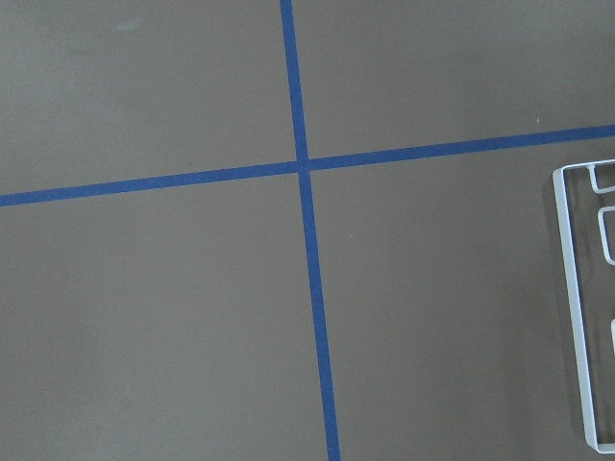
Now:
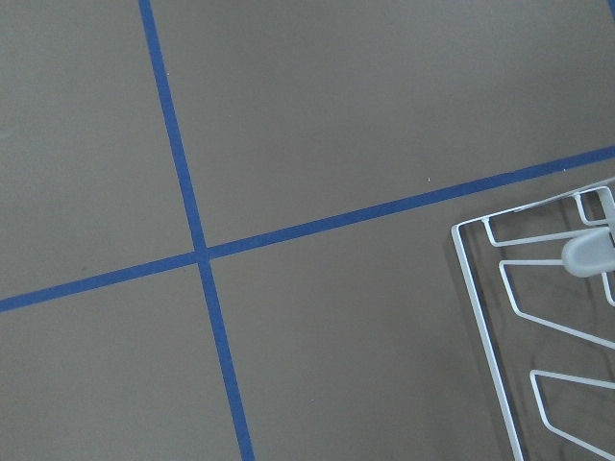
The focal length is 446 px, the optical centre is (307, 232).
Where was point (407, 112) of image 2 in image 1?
[526, 50]
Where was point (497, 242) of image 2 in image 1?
[600, 189]
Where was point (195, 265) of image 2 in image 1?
[295, 174]
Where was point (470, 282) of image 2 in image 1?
[565, 226]
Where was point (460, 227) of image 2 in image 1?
[565, 170]
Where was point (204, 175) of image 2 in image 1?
[314, 88]
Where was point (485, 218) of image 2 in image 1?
[591, 164]
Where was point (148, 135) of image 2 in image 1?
[265, 43]
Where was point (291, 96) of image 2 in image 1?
[410, 20]
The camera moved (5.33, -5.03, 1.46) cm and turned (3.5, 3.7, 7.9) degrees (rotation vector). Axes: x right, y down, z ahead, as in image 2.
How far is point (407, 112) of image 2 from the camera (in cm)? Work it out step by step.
In image 1: (526, 50)
Lens distortion: small
Corrected for the turn = (526, 50) rotated by (-3.5, -3.7, -7.9) degrees = (463, 61)
Parallax in x = 463 − 407 = 56 px
Pixels from centre = 463 − 307 = 156 px
Depth = (focal length × move right − pixels from centre × move ahead) / parallax = (446 × 5.33 − 156 × 1.46) / 56 = (2377.18 − 227.76) / 56 = 2149.42 / 56 = 38.4 cm
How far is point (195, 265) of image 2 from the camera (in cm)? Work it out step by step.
In image 1: (295, 174)
Lens distortion: small
Corrected for the turn = (295, 174) rotated by (-3.5, -3.7, -7.9) degrees = (260, 205)
Parallax in x = 260 − 195 = 65 px
Pixels from centre = 260 − 307 = -47 px
Depth = (focal length × move right − pixels from centre × move ahead) / parallax = (446 × 5.33 − (-47) × 1.46) / 65 = (2377.18 − (-68.62)) / 65 = 2445.8 / 65 = 37.6 cm
